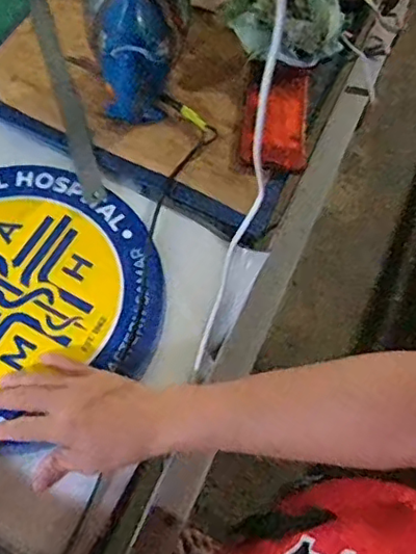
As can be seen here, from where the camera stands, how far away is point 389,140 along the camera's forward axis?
1.851m

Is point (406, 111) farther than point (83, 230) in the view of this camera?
Yes

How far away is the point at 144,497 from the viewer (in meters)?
0.570

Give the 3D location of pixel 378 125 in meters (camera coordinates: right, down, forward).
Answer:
(0.516, -0.465, 1.828)

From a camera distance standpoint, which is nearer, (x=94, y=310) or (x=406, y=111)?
(x=94, y=310)

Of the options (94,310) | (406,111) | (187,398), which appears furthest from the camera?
(406,111)

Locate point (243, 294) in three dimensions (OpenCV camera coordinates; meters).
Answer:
(0.037, 0.016, 0.636)

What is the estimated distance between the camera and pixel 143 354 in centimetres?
61.2

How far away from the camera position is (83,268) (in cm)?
63.9

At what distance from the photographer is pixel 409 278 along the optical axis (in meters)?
1.730

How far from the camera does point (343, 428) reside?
474 millimetres

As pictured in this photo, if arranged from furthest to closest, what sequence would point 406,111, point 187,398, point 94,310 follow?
point 406,111 > point 94,310 > point 187,398

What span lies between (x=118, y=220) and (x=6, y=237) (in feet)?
0.384

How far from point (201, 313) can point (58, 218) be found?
0.607 ft

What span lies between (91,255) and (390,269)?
4.107 ft

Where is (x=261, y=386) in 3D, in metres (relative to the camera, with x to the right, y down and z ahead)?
(0.043, 0.086, 0.505)

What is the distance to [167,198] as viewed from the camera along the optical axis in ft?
2.236

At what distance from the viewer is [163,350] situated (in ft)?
2.025

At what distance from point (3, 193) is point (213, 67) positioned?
0.303m

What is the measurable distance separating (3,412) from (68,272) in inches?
5.94

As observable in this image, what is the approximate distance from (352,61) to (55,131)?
1.316 ft

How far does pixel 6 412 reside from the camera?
556 mm
